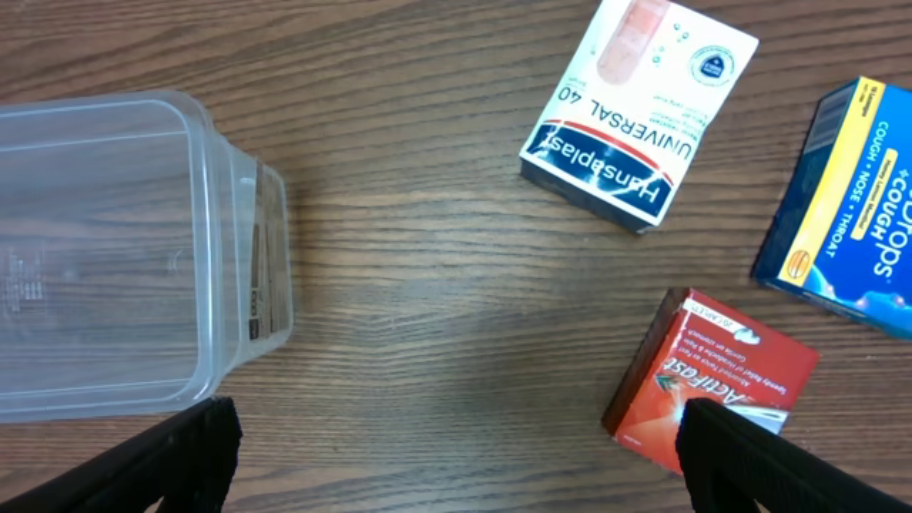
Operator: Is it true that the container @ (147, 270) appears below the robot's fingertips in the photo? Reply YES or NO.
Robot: NO
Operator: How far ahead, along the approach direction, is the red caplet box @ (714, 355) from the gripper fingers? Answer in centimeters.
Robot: Around 11.6 cm
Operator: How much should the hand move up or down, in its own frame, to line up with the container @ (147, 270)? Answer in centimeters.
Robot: 6.0 cm down
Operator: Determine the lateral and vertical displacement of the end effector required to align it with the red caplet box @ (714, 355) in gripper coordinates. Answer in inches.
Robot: 5.1 in right / 2.7 in down
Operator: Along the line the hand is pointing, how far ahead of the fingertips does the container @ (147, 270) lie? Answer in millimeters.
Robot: Around 190 mm
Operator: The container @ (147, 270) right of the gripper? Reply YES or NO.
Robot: NO
